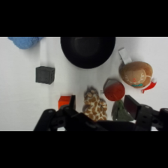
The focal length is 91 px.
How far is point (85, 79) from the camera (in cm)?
39.0
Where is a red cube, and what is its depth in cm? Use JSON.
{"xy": [65, 101], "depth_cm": 36.3}
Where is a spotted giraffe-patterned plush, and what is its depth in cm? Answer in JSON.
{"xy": [94, 106], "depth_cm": 37.2}
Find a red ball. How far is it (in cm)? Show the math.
Pixel: (113, 89)
Endpoints: (103, 89), (124, 89)
Apparent size = 124 - 103 = 21 px
Real size ≈ 8.2 cm
Distance from the camera = focal length × real size / apparent size = 91 × 8.2 / 21 = 35.5 cm
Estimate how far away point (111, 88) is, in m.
0.337
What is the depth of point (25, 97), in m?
0.409
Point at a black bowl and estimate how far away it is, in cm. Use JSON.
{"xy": [88, 50], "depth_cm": 35.5}
